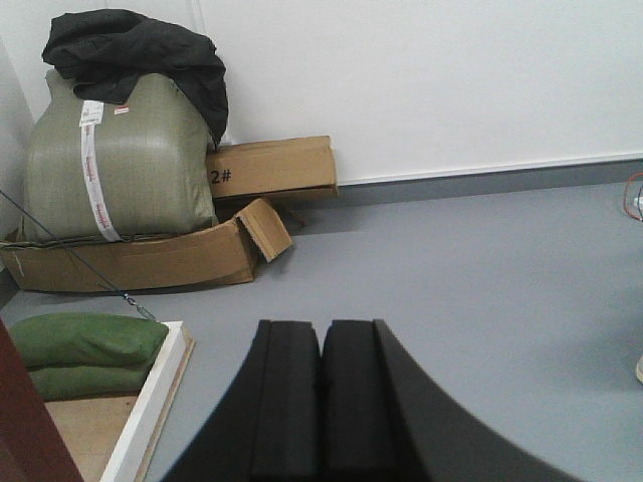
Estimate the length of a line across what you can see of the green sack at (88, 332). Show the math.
True size ~ 14.4 cm
Endpoints: (88, 313), (89, 363)
Size in pixels = sqrt((89 - 88)**2 + (363 - 313)**2) = 50 px
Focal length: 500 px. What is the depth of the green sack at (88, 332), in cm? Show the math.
Depth = focal length * true size / size in pixels = 500 * 14.4 / 50 = 144.0 cm
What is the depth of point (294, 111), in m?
2.053
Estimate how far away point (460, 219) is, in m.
2.018
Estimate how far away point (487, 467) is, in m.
0.076
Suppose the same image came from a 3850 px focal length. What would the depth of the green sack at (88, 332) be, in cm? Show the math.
Depth = focal length * true size / size in pixels = 3850 * 14.4 / 50 = 1108.8 cm
